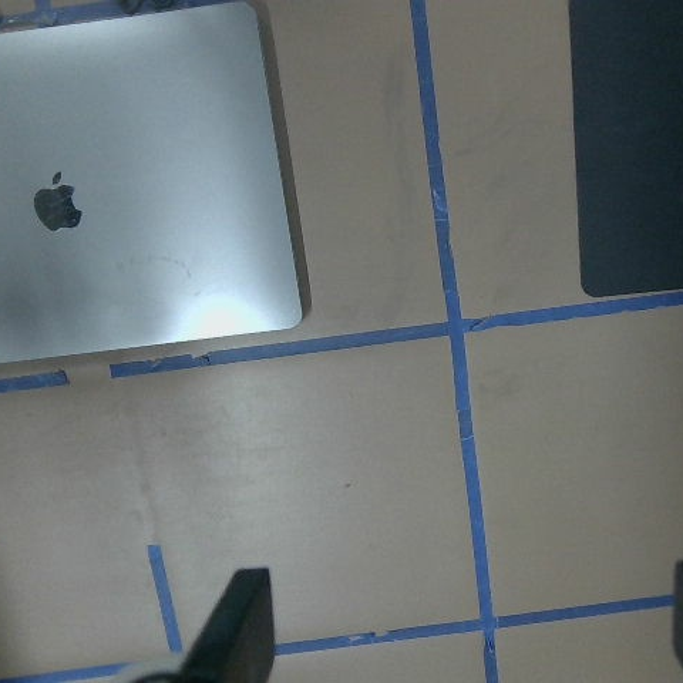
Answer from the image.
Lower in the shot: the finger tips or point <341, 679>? point <341, 679>
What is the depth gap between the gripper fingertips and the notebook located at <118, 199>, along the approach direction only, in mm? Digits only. 298
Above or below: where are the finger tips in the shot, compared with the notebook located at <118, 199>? below
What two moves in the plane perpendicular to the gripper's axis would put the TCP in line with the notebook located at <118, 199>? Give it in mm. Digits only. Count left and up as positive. 218, 124
